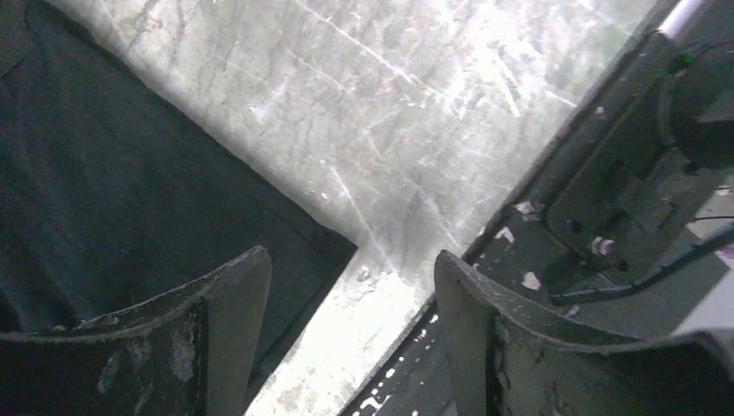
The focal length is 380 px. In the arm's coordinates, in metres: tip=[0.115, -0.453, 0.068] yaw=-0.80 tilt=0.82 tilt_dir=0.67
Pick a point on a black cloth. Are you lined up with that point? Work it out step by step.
Black cloth: pixel (136, 205)
Spot straight below the gripper: (344, 236)
Offset right in the picture ≈ -0.106 m
Offset up in the picture ≈ 0.016 m
Picture right, in the arm's axes = (cos(yaw), sin(yaw)) = (cos(-0.80), sin(-0.80)) = (0.697, -0.717)
Picture up, in the arm's axes = (-sin(yaw), cos(yaw)) = (0.717, 0.697)
Move = offset right · picture right + offset up · picture up = -0.106 · (0.697, -0.717) + 0.016 · (0.717, 0.697) = (-0.062, 0.087) m
Target = tip + move = (0.115, -0.453) + (-0.062, 0.087) = (0.053, -0.366) m
Length of the move = √((-0.062)² + 0.087²) = 0.107 m
Lined up (within 0.02 m)? 0.107 ≥ 0.02, so no
